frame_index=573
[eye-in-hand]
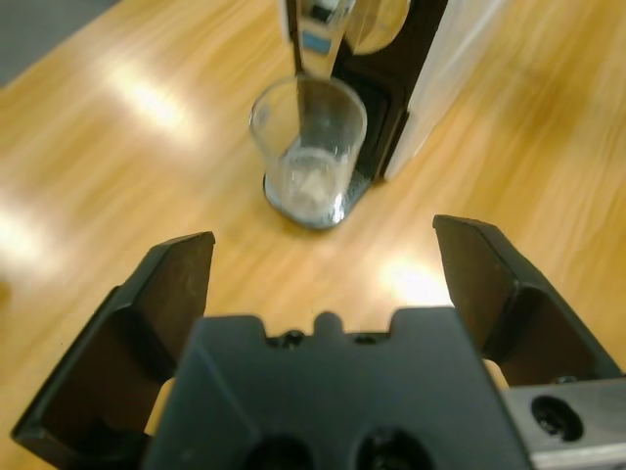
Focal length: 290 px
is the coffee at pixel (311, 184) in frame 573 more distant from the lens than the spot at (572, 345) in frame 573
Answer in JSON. {"answer": true}
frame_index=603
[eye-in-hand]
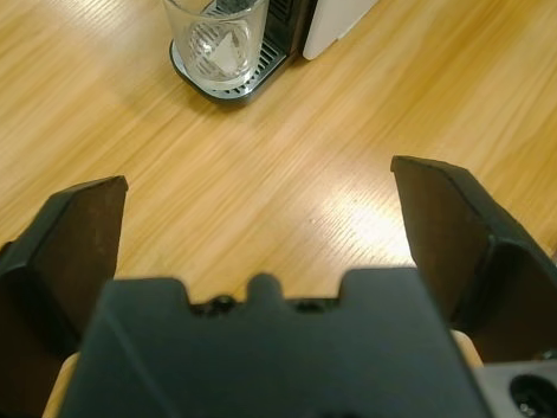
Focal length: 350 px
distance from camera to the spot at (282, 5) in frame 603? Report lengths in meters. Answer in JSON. {"answer_m": 0.258}
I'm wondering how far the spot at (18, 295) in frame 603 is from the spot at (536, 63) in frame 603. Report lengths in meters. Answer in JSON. {"answer_m": 0.455}
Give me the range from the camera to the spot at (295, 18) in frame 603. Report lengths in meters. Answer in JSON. {"answer_m": 0.259}
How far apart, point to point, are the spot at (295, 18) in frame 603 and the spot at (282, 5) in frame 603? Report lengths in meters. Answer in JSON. {"answer_m": 0.014}
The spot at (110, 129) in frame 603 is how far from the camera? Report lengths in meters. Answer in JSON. {"answer_m": 0.288}
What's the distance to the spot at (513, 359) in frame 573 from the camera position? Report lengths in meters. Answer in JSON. {"answer_m": 0.083}
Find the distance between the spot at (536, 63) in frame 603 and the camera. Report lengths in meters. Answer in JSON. {"answer_m": 0.360}
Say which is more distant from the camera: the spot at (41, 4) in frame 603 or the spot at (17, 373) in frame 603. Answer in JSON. {"answer": "spot at (41, 4) in frame 603"}
